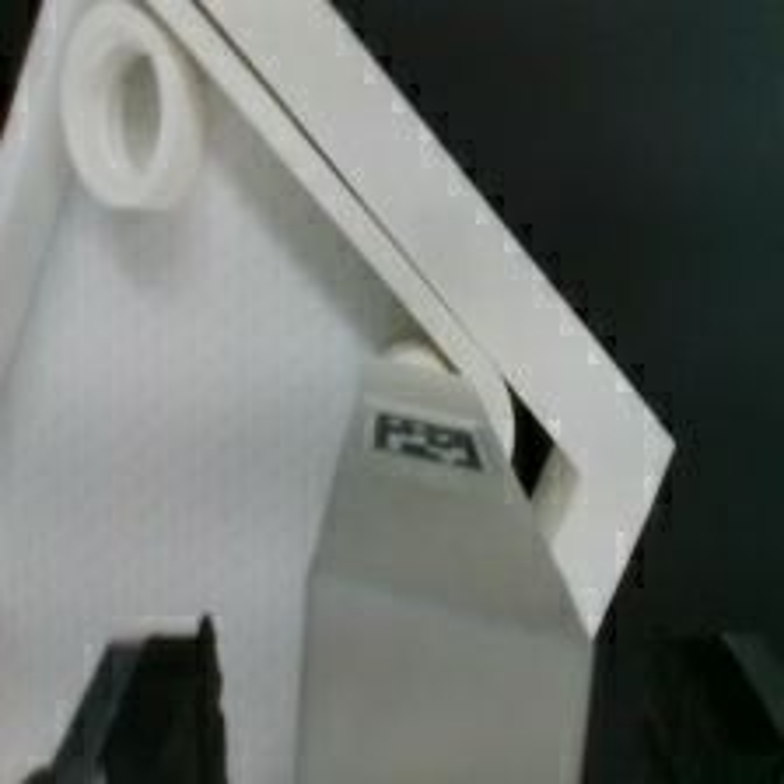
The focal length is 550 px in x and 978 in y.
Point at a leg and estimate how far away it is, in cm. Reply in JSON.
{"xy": [421, 614], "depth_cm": 5.9}
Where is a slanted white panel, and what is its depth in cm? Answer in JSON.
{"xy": [141, 386], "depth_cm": 19.1}
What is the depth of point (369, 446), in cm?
9.7
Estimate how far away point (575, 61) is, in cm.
18.2
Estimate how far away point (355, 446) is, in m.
0.096
